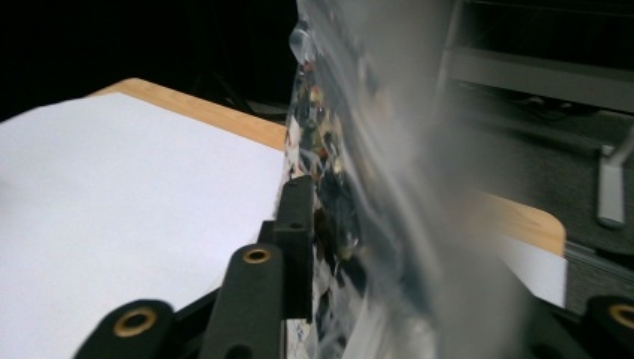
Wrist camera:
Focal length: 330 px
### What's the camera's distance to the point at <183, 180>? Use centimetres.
40.7 cm

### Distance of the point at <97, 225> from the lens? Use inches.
14.0 in

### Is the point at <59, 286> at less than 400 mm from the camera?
yes

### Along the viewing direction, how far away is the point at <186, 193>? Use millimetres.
388 mm

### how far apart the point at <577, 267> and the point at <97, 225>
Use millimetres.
1337 mm

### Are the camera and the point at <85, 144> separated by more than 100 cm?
no

